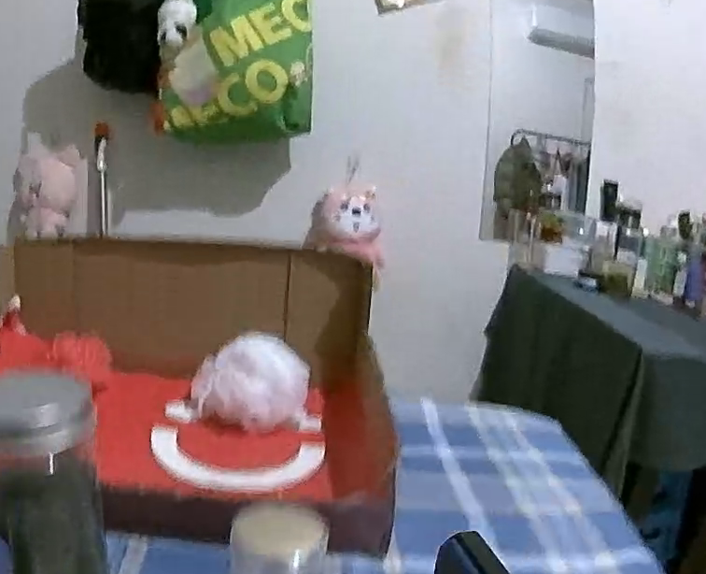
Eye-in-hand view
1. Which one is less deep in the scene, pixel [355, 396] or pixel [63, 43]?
pixel [355, 396]
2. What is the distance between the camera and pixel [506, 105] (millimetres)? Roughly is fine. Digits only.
1380
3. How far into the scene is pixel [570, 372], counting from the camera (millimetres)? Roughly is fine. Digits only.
1023
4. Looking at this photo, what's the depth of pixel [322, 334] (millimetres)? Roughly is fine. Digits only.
549
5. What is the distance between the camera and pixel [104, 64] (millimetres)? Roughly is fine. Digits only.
1164
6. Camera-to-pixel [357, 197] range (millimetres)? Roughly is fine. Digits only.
1351
